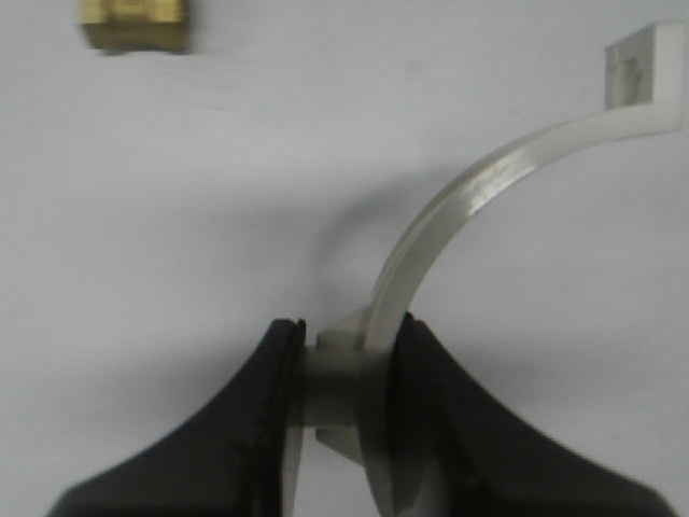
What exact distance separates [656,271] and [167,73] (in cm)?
21.3

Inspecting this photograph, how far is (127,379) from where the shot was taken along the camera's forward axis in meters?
0.20

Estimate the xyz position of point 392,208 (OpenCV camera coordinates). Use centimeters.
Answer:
(1.9, -1.0, 21.1)

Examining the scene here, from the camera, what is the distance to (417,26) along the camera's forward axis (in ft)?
0.71

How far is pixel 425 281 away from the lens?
0.21 metres

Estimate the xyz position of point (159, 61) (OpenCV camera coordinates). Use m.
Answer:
(-0.071, -0.066, 0.202)

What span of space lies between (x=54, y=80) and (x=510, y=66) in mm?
178

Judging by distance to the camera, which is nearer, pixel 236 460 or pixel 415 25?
pixel 236 460

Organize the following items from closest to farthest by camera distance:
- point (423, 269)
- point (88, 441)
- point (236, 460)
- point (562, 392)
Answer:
point (236, 460) → point (423, 269) → point (88, 441) → point (562, 392)

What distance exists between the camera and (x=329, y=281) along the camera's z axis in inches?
8.13

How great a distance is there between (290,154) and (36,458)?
5.67 inches

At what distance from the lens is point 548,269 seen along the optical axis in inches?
8.51

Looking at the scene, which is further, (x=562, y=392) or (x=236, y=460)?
(x=562, y=392)

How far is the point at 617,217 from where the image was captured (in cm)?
22.1

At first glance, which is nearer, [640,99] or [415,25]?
[640,99]

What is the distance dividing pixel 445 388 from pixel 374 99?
14.7 centimetres

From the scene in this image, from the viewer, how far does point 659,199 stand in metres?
0.22

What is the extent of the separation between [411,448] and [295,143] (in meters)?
0.14

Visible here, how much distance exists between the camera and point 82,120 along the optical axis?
0.20 metres

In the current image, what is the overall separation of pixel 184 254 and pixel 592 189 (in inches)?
6.56

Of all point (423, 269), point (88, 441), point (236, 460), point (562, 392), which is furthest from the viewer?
point (562, 392)

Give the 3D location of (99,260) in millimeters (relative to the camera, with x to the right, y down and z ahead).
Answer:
(-91, 9, 196)

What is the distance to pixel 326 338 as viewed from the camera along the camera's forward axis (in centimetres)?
12.0
